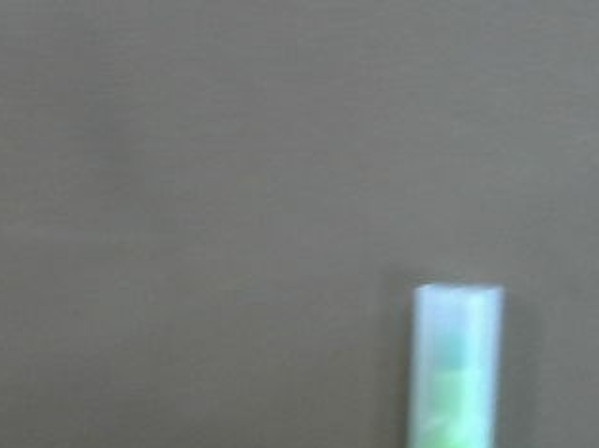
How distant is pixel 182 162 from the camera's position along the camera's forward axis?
0.584 ft

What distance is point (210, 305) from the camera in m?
0.179

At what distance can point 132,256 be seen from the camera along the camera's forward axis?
17.8cm

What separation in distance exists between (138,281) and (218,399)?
2.9cm

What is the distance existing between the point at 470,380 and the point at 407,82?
0.200 feet

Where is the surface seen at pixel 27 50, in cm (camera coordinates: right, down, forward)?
(-5.3, -3.4, 17.7)

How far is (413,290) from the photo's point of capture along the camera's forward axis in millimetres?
180

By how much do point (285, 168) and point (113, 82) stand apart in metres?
0.037

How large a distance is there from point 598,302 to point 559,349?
0.041 ft

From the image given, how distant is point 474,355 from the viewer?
17.6cm

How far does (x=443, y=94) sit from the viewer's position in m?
0.179

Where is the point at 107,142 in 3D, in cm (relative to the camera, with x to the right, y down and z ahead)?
(-3.8, -1.6, 17.8)

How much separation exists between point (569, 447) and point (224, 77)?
0.340 ft

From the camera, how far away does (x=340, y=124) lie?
17.8 cm

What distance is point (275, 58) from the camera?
0.584ft

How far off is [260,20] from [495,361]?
3.28 inches

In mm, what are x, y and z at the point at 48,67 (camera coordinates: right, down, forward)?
(-49, -30, 177)

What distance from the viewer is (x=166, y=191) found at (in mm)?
178
